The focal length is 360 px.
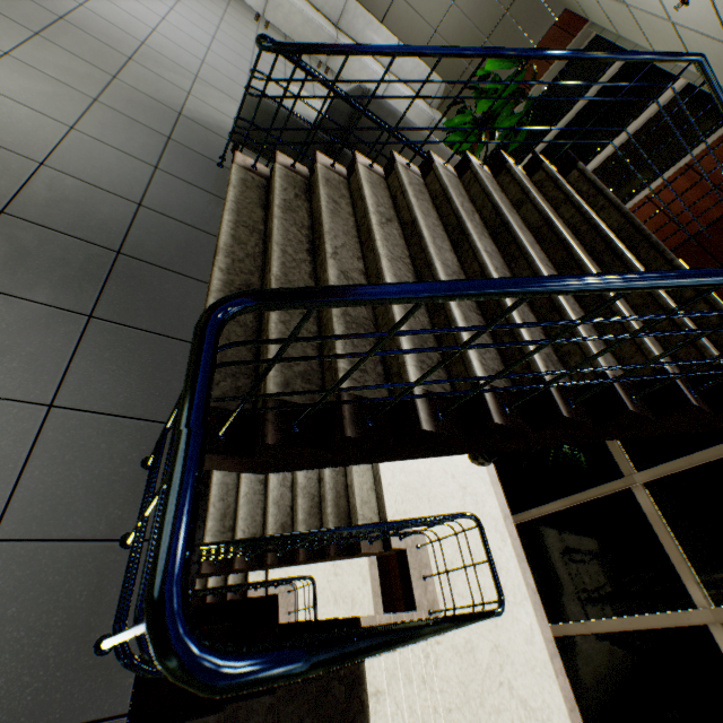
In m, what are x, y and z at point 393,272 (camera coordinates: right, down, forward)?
(0.20, -0.56, 2.29)

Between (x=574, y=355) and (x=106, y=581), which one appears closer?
(x=106, y=581)

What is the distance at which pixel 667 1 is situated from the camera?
407 cm

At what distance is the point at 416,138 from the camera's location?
342 cm

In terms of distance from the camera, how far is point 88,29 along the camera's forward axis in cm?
315

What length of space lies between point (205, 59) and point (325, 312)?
4.14 m

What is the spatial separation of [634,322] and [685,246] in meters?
3.63

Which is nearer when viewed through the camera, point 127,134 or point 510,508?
point 127,134

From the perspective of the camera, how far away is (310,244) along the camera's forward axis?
2.58m

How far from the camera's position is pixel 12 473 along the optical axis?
1.29m

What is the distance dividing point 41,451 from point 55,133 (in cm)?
213

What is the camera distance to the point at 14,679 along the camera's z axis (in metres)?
1.05

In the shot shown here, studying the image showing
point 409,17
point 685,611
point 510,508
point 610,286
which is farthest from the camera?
point 409,17

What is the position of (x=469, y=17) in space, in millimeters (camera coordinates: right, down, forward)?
(2131, -6795, 7141)

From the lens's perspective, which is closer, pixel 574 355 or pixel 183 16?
pixel 574 355

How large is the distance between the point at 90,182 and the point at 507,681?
5.85 metres

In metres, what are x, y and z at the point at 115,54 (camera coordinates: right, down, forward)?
(-2.16, -2.70, 3.18)

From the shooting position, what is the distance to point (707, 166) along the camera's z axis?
453 cm

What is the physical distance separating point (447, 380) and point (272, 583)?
595 centimetres

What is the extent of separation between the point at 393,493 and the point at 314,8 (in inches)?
333

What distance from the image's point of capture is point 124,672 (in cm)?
118

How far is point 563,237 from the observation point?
8.39 ft

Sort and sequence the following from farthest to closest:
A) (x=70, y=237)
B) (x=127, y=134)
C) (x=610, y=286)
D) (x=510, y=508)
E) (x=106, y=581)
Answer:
(x=510, y=508)
(x=127, y=134)
(x=70, y=237)
(x=106, y=581)
(x=610, y=286)
